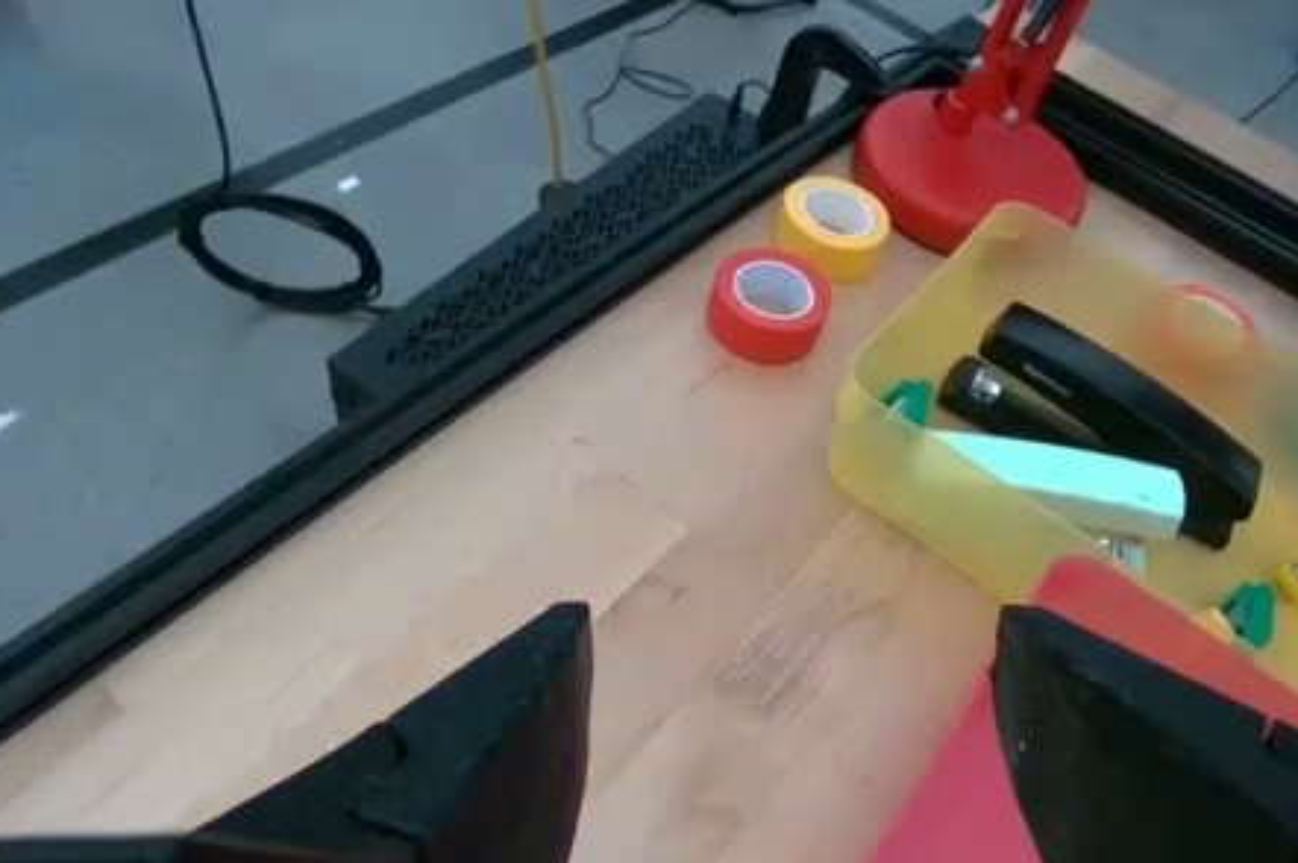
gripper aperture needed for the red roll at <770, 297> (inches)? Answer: 2.2 inches
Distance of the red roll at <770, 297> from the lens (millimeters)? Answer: 495 millimeters
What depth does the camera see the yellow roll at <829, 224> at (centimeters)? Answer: 54.6 centimeters
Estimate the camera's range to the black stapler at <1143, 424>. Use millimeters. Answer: 436 millimeters
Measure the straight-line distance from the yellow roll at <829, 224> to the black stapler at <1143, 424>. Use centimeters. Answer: 20.8 centimeters
